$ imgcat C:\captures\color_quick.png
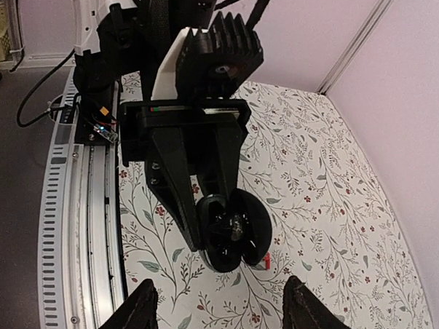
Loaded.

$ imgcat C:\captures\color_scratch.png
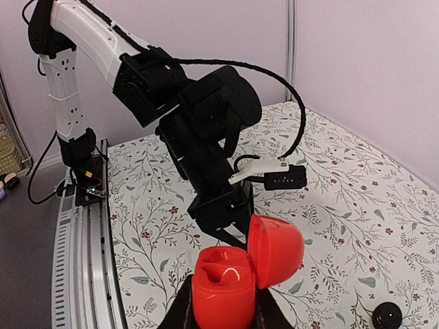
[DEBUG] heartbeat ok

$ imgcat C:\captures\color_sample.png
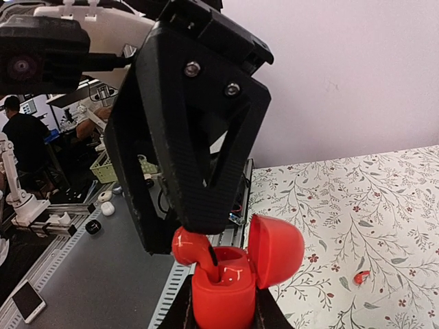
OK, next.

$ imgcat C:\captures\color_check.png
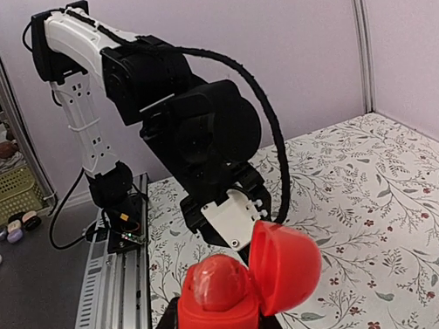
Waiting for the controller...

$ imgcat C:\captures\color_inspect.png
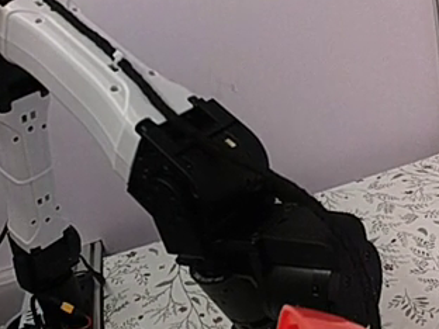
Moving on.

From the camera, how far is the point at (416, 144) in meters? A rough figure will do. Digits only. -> 0.92
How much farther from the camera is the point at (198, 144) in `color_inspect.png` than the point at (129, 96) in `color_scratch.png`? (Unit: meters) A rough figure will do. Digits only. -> 0.05
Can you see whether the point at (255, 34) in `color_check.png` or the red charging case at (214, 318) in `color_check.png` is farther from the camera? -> point at (255, 34) in `color_check.png`
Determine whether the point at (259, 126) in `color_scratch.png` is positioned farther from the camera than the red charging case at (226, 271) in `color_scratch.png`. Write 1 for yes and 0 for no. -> 1
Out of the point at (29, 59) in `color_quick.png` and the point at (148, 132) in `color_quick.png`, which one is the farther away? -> point at (29, 59) in `color_quick.png`
